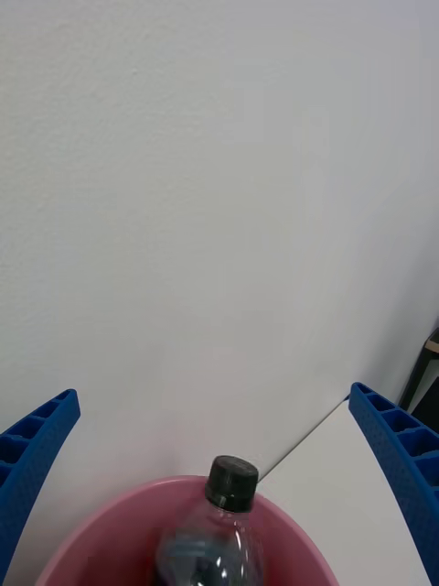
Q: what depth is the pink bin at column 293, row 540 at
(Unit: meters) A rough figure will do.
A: approximately 0.22 m
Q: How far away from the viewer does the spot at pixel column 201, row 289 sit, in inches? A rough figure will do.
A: approximately 10 in
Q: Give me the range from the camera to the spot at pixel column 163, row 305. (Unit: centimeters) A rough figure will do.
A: approximately 24 cm
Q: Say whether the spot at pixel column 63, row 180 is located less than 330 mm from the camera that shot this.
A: yes
